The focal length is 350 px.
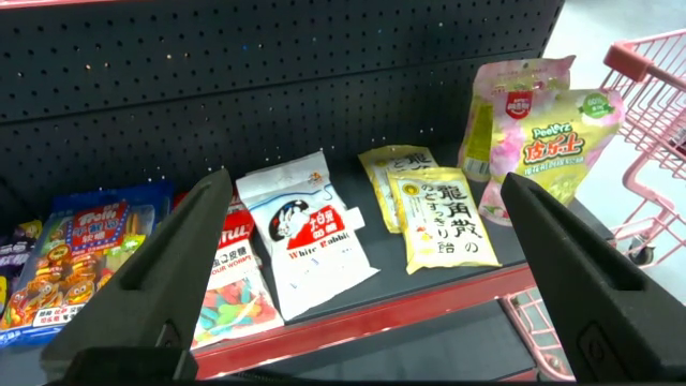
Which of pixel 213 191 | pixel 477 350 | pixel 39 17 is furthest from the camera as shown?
pixel 477 350

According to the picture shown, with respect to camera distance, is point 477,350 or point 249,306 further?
point 477,350

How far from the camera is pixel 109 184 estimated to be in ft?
1.825

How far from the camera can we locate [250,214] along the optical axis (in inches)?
19.90

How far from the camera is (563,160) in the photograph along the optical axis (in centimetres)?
48.9

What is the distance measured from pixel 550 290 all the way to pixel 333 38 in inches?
19.16

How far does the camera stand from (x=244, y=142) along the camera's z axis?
0.576 metres

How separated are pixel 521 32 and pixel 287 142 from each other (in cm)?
43.1

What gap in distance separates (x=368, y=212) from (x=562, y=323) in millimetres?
470

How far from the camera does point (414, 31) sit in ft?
1.748

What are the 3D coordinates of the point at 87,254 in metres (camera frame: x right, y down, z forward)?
(-0.345, 0.074, 0.469)

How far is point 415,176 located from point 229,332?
1.197 feet

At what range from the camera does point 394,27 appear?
52.0 cm

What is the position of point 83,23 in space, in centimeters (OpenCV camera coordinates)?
(-30.9, -20.9, 41.2)

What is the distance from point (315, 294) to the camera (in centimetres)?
45.7

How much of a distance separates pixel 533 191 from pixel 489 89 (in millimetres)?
443

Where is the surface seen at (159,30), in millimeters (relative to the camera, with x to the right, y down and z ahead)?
(-233, -213, 438)

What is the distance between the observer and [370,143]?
65.0 centimetres

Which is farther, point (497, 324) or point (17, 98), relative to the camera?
point (497, 324)

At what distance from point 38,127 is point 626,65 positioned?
826 mm

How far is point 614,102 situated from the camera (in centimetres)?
46.1

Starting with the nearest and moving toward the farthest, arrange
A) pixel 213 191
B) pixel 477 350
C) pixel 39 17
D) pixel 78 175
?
pixel 213 191, pixel 39 17, pixel 78 175, pixel 477 350

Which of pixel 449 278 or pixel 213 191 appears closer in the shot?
pixel 213 191
